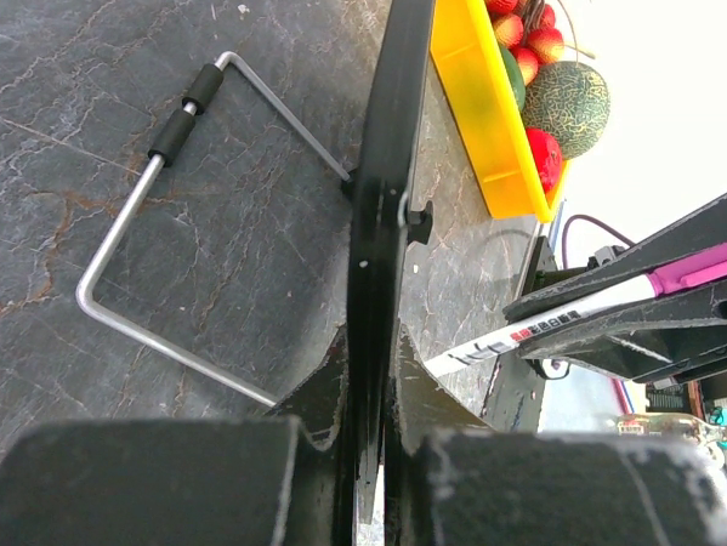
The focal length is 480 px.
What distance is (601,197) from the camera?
2.705 feet

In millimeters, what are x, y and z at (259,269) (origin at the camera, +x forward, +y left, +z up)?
(237, 52, 2)

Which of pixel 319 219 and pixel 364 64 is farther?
pixel 364 64

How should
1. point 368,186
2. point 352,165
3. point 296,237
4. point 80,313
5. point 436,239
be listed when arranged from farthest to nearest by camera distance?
1. point 436,239
2. point 352,165
3. point 296,237
4. point 80,313
5. point 368,186

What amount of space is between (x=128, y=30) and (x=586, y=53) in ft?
2.187

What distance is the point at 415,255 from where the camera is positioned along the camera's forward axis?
36.6 cm

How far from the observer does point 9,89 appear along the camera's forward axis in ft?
0.534

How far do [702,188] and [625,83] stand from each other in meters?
0.217

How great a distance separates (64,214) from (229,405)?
0.101m

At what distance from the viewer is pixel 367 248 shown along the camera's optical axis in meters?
0.087

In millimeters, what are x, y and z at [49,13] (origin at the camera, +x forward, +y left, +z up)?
(177, 115, 95)

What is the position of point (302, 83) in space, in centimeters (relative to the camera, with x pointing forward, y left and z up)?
(28.8, 3.7, 11.5)

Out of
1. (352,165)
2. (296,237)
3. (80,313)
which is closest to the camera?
(80,313)

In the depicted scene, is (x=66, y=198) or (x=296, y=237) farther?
(x=296, y=237)

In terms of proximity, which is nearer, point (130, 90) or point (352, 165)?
point (130, 90)

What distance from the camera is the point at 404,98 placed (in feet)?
0.272

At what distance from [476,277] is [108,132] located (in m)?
0.341

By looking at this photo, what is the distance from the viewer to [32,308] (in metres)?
0.158

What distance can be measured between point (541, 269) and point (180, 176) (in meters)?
0.493

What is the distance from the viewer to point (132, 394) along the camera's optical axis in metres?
0.179

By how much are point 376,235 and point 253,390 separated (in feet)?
0.525

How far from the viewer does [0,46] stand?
16.3 cm

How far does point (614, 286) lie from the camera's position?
19.7 centimetres
